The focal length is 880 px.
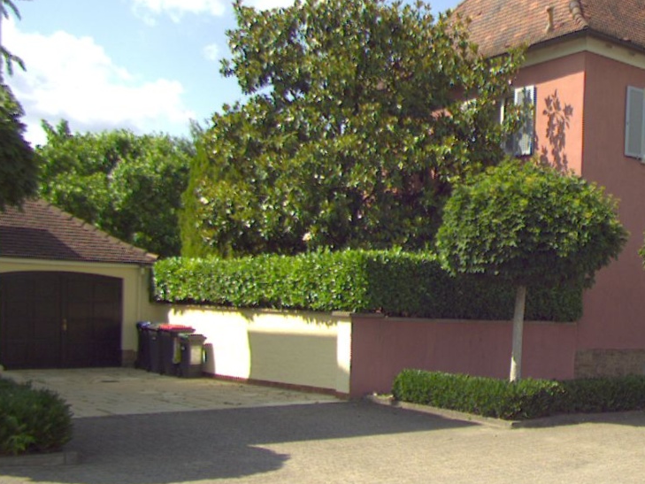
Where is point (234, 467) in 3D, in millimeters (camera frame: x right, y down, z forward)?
(-806, 2017, 8247)

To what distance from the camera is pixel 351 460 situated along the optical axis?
28.6 feet

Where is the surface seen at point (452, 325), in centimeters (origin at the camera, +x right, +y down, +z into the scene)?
(225, 137, 1502)

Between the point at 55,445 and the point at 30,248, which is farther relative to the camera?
the point at 30,248

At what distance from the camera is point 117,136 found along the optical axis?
3180 centimetres

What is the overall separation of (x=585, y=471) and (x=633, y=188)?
10.6 m

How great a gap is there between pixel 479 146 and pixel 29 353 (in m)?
10.7

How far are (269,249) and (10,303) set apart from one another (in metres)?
5.61

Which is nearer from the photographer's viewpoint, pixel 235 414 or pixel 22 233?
pixel 235 414

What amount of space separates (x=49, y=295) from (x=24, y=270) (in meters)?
0.76

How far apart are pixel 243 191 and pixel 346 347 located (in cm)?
445

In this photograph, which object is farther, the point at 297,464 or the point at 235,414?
the point at 235,414

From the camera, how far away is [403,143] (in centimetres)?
1661

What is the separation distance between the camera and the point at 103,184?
31383 mm

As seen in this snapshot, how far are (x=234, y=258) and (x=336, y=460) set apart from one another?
1221cm

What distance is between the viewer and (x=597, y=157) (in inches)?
674

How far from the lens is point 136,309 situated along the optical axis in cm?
2152

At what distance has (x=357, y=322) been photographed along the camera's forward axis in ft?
46.2

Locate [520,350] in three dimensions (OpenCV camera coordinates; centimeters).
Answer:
(367, 193, 1586)

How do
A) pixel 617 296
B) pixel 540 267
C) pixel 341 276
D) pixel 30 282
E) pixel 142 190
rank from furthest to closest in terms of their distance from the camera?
pixel 142 190 > pixel 30 282 > pixel 617 296 > pixel 341 276 > pixel 540 267

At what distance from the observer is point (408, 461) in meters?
8.71

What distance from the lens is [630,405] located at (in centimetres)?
1239

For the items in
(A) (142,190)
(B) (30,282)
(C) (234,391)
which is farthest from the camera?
(A) (142,190)
